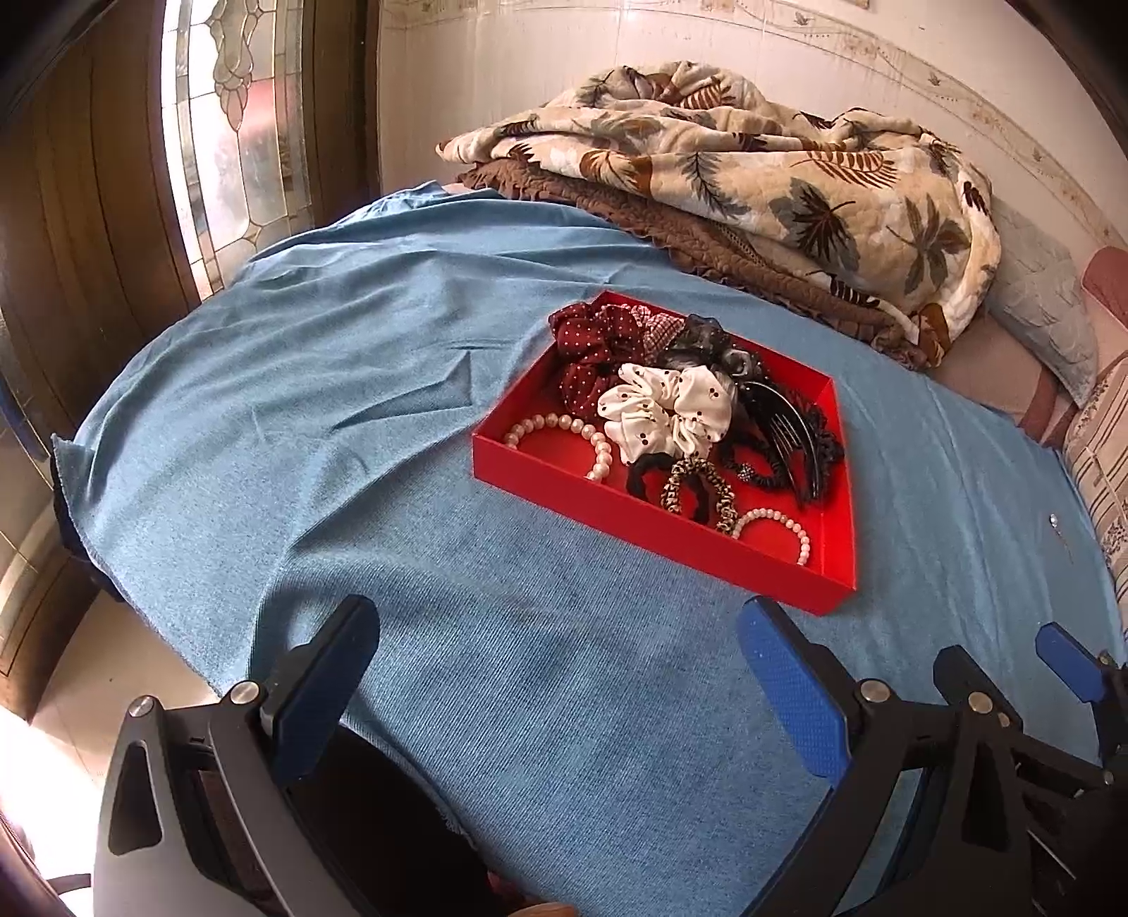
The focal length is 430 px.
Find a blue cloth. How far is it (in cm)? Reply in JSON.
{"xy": [276, 460], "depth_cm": 24.7}
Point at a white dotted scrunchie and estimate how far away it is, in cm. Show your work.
Position in the image: (675, 412)
Endpoints: (598, 413), (731, 413)
Span in the image = 731 − 598 = 133 px
True span ≈ 8.9 cm
Depth = focal length × true span / span in the image = 430 × 8.9 / 133 = 28.8 cm
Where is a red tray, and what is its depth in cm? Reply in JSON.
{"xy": [546, 472], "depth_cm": 23.3}
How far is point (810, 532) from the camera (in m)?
0.26
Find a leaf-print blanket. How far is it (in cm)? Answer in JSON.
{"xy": [863, 205], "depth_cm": 38.9}
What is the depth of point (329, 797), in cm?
13.0
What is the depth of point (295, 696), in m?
0.06
